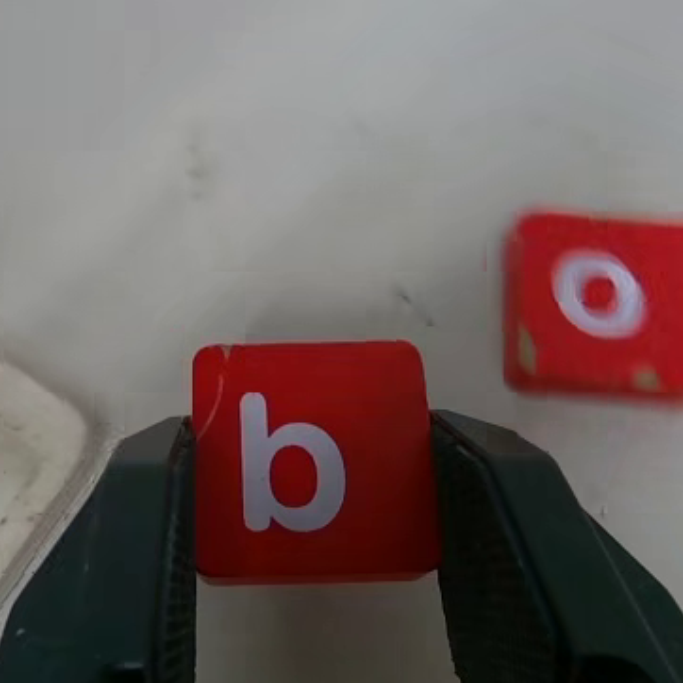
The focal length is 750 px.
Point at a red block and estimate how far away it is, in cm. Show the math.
Pixel: (314, 457)
Edge pixels: (312, 343), (318, 579)
Size in pixels = sqrt((318 - 312)^2 + (579 - 343)^2) = 236 px
True size ≈ 2.9 cm
Depth = focal length * true size / size in pixels = 750 * 2.9 / 236 = 9.2 cm
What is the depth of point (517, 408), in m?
0.12
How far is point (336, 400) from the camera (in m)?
0.09
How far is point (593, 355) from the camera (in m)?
0.11
